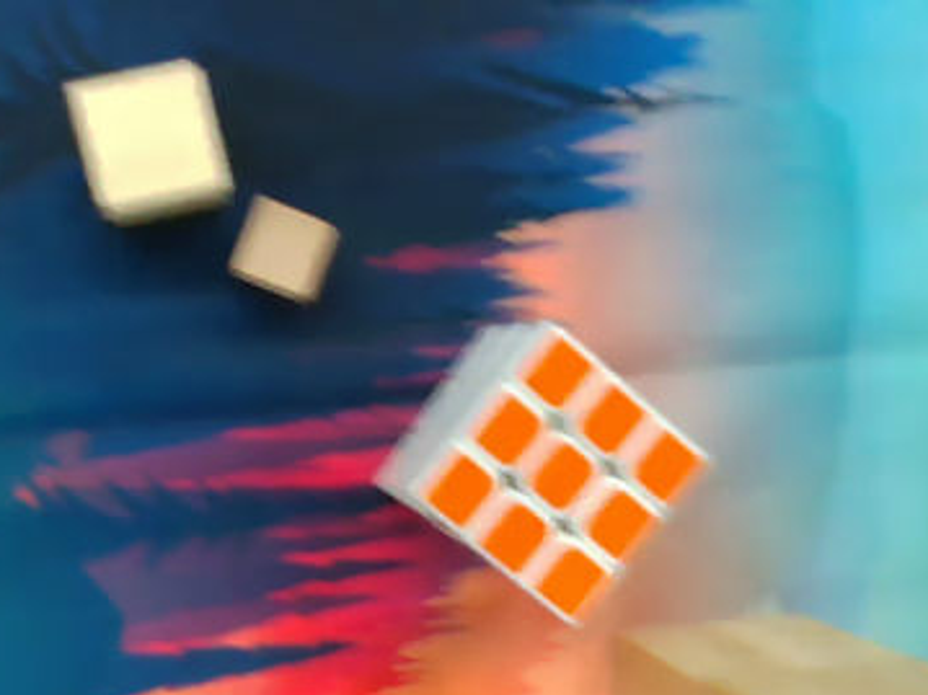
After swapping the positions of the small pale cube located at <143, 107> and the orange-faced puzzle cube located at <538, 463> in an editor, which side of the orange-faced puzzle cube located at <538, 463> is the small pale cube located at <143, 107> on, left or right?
right

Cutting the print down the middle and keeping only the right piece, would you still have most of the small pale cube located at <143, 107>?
no

